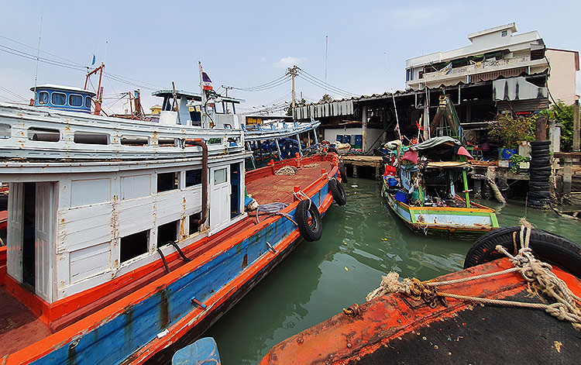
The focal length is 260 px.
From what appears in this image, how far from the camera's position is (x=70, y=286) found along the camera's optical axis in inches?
112

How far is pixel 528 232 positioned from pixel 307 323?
358 centimetres

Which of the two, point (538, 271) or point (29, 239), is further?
point (29, 239)

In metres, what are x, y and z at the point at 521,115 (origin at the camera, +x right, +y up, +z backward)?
(15.47, 4.46, -17.19)

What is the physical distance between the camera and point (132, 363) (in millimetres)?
2963

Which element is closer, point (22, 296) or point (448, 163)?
point (22, 296)

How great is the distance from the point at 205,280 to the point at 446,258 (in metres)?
6.19

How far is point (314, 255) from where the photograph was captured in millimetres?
7250

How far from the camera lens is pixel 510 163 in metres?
12.9

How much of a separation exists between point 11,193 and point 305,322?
4743 millimetres

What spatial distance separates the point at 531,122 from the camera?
1464 cm

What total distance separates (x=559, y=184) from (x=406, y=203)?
8.99 metres

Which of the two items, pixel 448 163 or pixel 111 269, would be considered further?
pixel 448 163

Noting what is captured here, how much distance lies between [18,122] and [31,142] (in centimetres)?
19

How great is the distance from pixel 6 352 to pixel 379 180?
19546 millimetres

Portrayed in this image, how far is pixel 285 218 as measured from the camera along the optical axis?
6379mm

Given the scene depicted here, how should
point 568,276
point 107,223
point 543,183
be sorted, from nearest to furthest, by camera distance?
point 568,276 < point 107,223 < point 543,183

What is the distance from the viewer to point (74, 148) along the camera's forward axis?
2723 mm

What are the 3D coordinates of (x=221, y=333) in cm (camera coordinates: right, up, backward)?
(-118, -259, -441)

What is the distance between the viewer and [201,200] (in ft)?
15.0

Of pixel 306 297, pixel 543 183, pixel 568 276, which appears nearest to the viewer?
pixel 568 276

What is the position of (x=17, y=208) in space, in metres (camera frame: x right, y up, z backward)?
(-3.48, -0.34, -3.27)

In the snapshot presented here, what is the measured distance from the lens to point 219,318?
449cm
